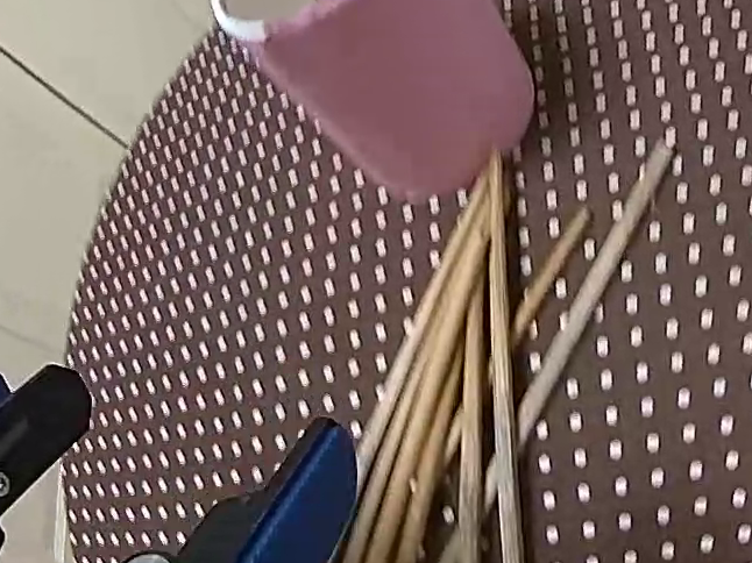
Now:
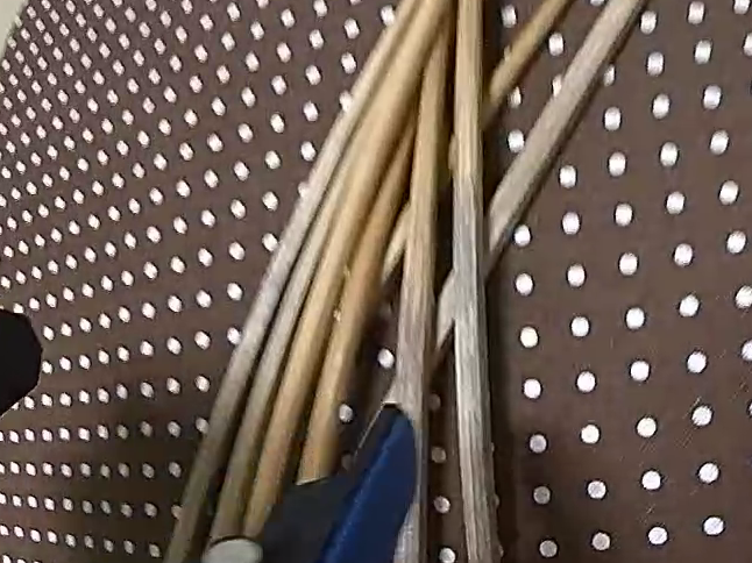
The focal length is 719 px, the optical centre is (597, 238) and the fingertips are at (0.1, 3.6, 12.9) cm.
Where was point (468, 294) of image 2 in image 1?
[506, 471]
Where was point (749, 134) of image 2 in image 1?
[700, 356]
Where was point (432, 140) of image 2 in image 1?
[476, 361]
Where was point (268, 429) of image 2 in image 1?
out of view
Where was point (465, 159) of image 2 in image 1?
[500, 377]
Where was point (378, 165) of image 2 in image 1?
[439, 379]
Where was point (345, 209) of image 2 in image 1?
[416, 410]
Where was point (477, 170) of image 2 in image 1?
[509, 384]
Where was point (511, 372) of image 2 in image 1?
[537, 524]
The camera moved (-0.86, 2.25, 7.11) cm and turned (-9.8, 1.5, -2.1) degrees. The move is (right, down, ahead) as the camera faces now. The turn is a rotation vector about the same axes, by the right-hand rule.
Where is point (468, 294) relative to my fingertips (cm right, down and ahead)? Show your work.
Same point in image 1: (506, 471)
Lens distortion: too large to triangulate
Depth ≈ 15.2 cm
Right of the camera = (x - centre x) * depth / focal length = (468 - 597) * 15.2 / 719 = -2.7 cm
Down from the camera = (y - centre y) * depth / focal length = (294 - 238) * 15.2 / 719 = 1.2 cm
From the fingertips = (right, down, depth) - fingertips = (-2.7, 1.2, 15.2) - (0.1, 3.6, 12.9) = (-2.8, -2.4, 2.3) cm
Between the fingers? no
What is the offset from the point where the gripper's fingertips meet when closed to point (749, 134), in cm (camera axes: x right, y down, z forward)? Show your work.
Same point in image 1: (700, 356)
Lens distortion: small
Corrected for the turn = (700, 356) rotated by (9.8, -1.5, 2.1) degrees = (677, 235)
Disparity in y = 235 - 134 = 101 px
Pixels from centre = 235 - 238 = -3 px
Depth = (focal length * move down - pixels from centre * move ahead) / disparity = (719 * 2.25 - (-3) * 7.11) / 101 = (1617.75 - (-21.33)) / 101 = 1639.08 / 101 = 16.2 cm
Right of the camera = (x - centre x) * depth / focal length = (749 - 597) * 16.2 / 719 = 3.4 cm
Down from the camera = (y - centre y) * depth / focal length = (134 - 238) * 16.2 / 719 = -2.3 cm
From the fingertips = (right, down, depth) - fingertips = (3.4, -2.3, 16.2) - (0.1, 3.6, 12.9) = (3.3, -5.9, 3.3) cm
Between the fingers? no
